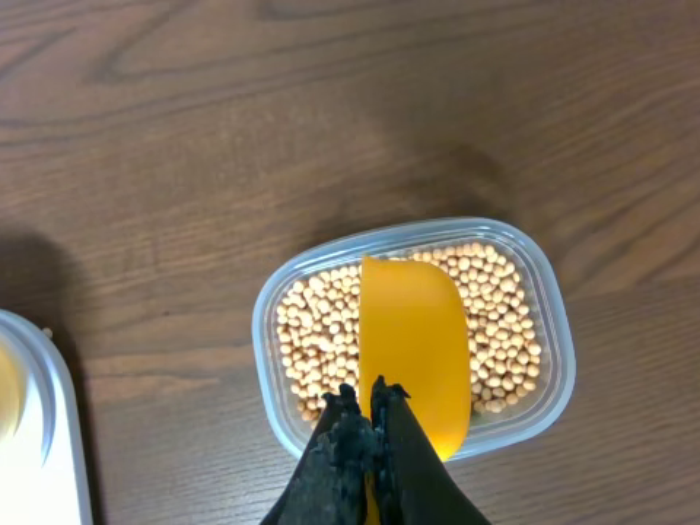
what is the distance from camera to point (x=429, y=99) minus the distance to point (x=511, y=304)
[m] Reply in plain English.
With point (x=511, y=304) set to zero depth, point (x=429, y=99) sits at 0.071 m.
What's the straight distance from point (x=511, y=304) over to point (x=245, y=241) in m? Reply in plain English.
The distance from point (x=511, y=304) to point (x=245, y=241) is 0.183 m.
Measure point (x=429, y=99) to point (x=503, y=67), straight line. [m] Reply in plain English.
The distance of point (x=429, y=99) from point (x=503, y=67) is about 0.057 m.
